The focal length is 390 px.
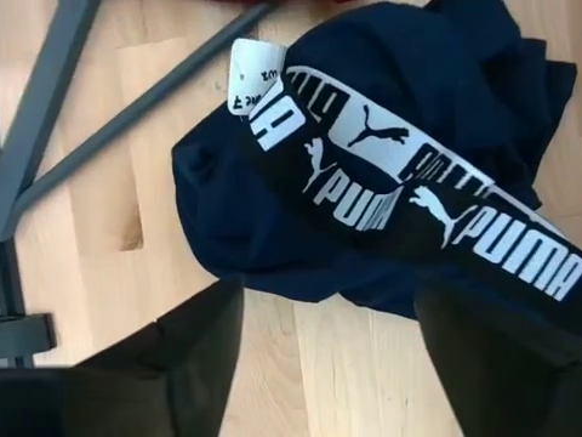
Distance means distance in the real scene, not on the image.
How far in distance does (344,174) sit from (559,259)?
11.9 cm

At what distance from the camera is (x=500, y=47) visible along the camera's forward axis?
0.209 m

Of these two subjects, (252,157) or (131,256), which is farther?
(131,256)

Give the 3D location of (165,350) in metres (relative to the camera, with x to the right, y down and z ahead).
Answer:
(-0.021, 0.022, 0.064)

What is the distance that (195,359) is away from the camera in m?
0.069

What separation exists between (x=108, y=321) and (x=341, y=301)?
0.533 feet

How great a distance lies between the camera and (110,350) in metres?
0.065

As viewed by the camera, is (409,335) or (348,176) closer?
(348,176)

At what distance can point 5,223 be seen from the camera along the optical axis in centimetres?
25.9

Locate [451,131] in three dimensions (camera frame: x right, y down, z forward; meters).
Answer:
(0.087, -0.047, 0.211)

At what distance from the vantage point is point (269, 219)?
202mm

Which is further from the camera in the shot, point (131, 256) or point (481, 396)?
point (131, 256)

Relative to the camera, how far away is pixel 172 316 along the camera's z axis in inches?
3.06

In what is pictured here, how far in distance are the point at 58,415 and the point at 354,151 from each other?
19.8cm

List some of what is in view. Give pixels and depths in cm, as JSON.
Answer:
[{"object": "navy white-printed garment", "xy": [387, 182], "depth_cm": 22.2}]

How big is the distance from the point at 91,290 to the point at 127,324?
35 millimetres

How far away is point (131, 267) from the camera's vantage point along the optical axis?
0.880ft

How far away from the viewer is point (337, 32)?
8.31 inches
